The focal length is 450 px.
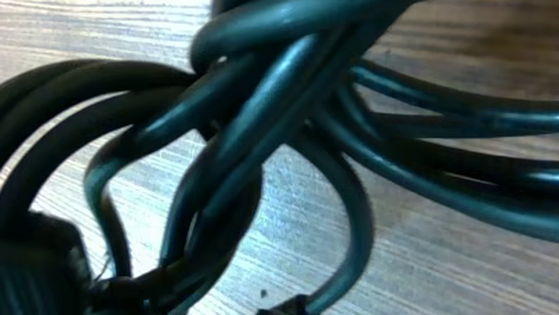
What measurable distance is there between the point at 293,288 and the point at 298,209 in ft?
0.123

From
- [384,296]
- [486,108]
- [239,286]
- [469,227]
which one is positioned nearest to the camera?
[486,108]

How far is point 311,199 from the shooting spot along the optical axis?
0.166 metres

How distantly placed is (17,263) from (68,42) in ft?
0.617

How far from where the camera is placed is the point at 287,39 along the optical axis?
0.066 m

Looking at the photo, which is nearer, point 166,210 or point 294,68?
point 294,68

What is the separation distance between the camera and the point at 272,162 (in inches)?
6.69

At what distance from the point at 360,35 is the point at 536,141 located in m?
0.075

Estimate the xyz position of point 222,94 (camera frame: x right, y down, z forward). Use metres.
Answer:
(-0.009, -0.010, 0.072)

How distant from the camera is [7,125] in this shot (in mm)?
68

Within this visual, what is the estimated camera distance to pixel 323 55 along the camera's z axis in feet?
0.224

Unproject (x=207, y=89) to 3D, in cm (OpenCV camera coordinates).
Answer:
(-1.2, -1.1, 7.2)

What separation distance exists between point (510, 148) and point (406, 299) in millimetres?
62

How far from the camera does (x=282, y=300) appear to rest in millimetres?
191

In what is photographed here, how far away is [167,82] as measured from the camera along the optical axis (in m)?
0.078

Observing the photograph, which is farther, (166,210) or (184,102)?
(166,210)

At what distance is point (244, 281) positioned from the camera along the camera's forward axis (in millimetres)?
201

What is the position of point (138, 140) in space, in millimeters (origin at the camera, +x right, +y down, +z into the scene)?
(-25, -3, 78)

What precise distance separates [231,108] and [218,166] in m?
0.011

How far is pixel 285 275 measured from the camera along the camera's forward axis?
0.609 ft

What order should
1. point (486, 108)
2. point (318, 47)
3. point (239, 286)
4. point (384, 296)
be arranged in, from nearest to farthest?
point (318, 47) < point (486, 108) < point (384, 296) < point (239, 286)

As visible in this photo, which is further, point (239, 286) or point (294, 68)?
point (239, 286)

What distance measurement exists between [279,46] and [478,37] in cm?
7.4
